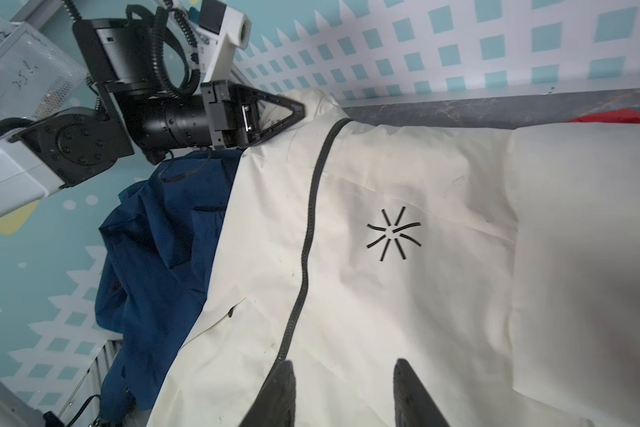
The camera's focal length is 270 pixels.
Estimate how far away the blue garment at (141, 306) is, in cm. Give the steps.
Real span: about 46.7 cm
Endpoints: (114, 421), (178, 158)
Apparent span = sqrt((178 - 114)^2 + (421 - 158)^2) = 271 px
Depth = focal length * real span / apparent span = 270 * 46.7 / 271 = 46.5 cm
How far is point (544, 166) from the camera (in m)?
0.202
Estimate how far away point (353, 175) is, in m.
0.273
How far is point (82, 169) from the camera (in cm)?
27.8
